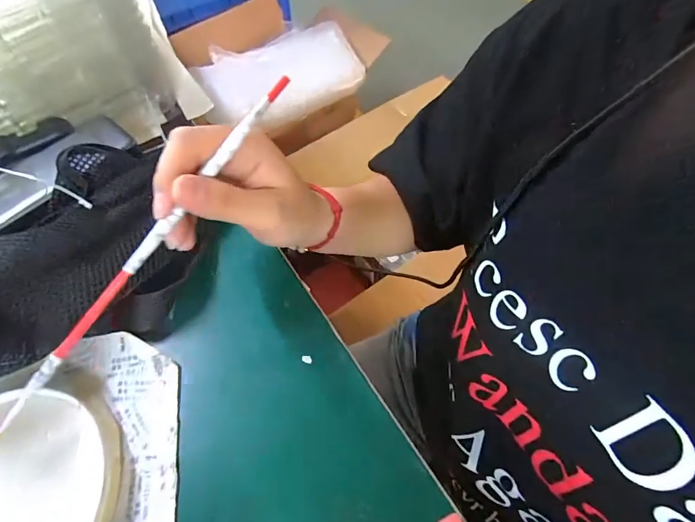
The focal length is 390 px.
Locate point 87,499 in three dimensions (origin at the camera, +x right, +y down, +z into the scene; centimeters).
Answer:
(-14.4, 13.1, 20.7)

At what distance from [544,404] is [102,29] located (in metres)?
0.43

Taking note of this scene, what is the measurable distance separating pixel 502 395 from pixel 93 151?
338 millimetres

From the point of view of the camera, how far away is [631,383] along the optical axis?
0.21 metres

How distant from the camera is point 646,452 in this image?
20.9 centimetres

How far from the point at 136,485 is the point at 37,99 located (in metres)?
0.31

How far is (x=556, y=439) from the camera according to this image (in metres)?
0.25

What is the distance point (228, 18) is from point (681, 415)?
1320 millimetres

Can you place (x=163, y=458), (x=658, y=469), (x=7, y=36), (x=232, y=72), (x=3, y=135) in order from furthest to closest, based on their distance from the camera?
(x=232, y=72) → (x=3, y=135) → (x=7, y=36) → (x=163, y=458) → (x=658, y=469)

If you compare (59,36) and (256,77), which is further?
(256,77)

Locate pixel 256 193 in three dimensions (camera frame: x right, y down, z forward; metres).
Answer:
(-0.052, -0.038, 0.217)

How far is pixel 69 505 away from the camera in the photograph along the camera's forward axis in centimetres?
20.4

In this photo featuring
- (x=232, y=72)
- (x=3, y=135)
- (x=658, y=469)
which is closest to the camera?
(x=658, y=469)

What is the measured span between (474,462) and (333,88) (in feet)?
3.23

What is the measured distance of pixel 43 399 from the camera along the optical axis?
0.739ft

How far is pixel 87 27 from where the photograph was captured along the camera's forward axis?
30.1 cm

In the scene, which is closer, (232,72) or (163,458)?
(163,458)

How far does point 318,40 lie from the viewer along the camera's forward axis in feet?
3.72

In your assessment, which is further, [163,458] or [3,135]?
[3,135]

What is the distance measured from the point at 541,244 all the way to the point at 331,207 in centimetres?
13.6

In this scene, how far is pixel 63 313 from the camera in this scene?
0.24 meters

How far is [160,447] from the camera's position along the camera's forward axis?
22.9 cm

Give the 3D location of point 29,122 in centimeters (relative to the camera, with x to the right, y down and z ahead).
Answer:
(-26.6, -11.6, 30.9)
